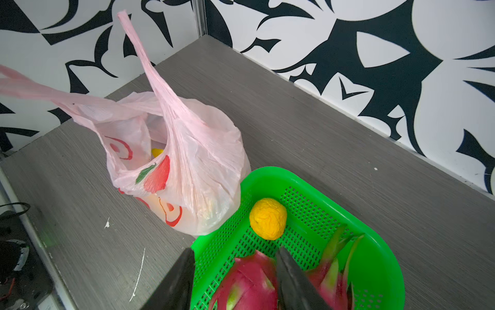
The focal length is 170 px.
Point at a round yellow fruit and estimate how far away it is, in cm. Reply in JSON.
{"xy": [269, 212], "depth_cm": 30.8}
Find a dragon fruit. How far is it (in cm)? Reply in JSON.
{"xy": [246, 291], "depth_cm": 23.9}
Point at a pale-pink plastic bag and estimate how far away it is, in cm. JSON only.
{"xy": [186, 183], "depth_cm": 23.6}
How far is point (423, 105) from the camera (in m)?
0.414
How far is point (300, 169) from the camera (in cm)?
42.6
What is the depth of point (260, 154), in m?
0.444
